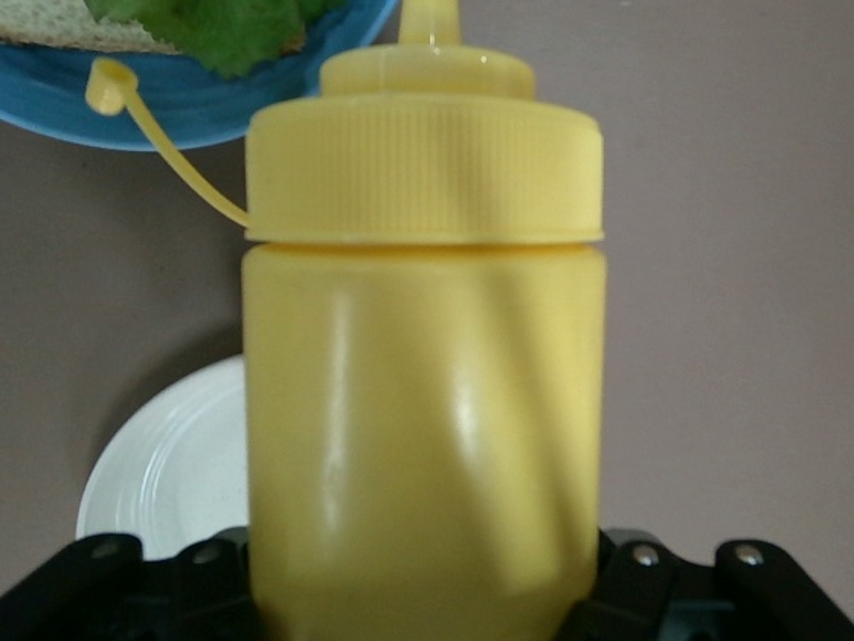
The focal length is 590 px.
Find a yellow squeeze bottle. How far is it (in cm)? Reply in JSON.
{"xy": [424, 278], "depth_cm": 7.7}
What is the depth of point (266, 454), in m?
0.09
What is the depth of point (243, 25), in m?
0.20
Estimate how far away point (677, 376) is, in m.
0.31
